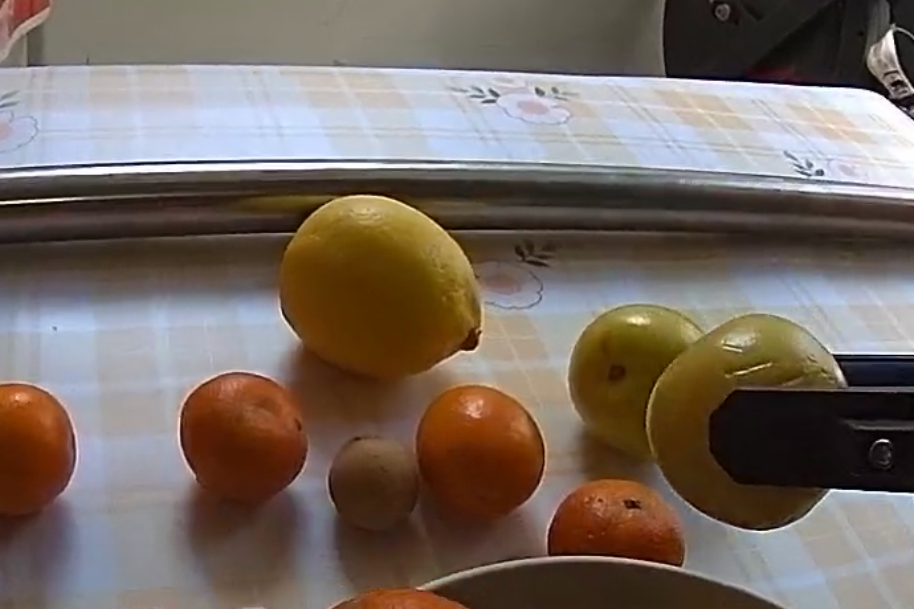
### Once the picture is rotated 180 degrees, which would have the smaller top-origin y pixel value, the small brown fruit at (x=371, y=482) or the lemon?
the small brown fruit

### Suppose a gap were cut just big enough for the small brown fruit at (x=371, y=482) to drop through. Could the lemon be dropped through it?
no

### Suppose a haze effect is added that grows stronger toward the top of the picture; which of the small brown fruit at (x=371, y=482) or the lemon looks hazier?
the lemon

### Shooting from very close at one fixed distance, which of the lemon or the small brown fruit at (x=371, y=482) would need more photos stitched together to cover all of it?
the lemon

